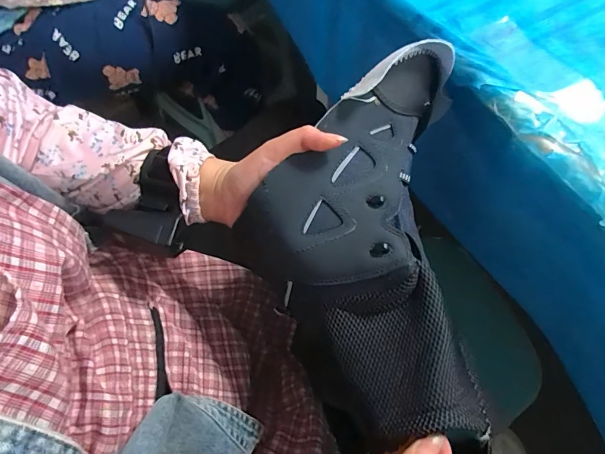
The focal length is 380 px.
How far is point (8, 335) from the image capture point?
175 millimetres

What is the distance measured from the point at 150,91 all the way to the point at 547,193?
66.5 centimetres

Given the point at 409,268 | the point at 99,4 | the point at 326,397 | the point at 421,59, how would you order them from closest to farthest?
the point at 409,268 < the point at 421,59 < the point at 326,397 < the point at 99,4

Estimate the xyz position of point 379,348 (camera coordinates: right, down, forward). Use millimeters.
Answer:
(55, 87, 275)

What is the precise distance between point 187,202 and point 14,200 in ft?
0.407

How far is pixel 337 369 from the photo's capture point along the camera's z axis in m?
0.521

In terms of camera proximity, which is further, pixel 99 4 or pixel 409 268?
pixel 99 4

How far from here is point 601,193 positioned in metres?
0.277

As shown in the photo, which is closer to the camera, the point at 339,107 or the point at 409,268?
the point at 409,268

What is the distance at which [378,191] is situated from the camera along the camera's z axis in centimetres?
30.4

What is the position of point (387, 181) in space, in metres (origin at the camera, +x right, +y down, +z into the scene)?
(0.068, -0.036, 0.309)

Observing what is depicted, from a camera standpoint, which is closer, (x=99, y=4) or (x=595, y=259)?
(x=595, y=259)

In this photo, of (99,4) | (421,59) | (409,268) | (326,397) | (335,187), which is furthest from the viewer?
(99,4)

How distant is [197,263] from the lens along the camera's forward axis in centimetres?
43.3

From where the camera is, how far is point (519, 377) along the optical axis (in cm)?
50.8

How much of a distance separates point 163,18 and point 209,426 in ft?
1.994

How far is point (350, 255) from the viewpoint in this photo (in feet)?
0.927

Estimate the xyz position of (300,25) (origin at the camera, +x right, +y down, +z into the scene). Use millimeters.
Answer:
(-3, -335, 644)

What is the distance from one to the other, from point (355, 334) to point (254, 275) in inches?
8.09

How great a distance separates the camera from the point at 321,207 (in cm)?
29.6

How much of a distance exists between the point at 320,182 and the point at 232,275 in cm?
19.9

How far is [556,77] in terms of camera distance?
0.317 m

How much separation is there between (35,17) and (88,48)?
0.280ft
